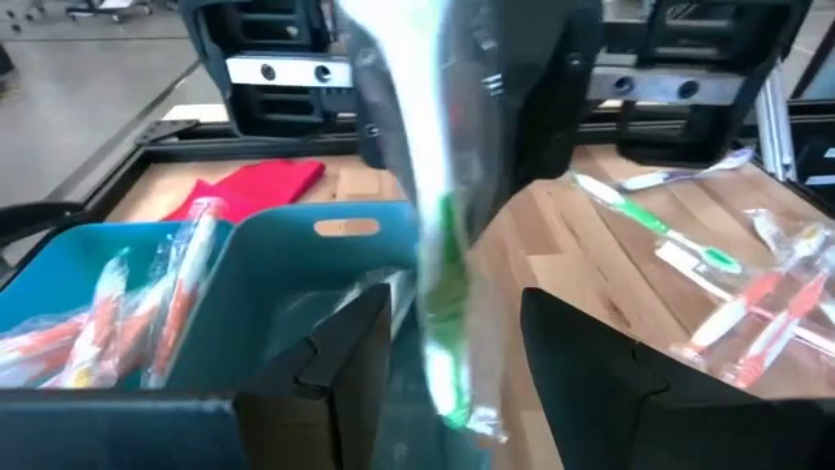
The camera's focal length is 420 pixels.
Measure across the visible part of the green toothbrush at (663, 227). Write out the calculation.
Physical span ≈ 18.3 cm
Opposite edges: (573, 177), (740, 271)
Span in pixels = √((740 - 573)² + (271 - 177)²) = 192 px
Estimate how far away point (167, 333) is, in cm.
25.6
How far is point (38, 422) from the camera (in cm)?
3.4
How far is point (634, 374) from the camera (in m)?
0.063
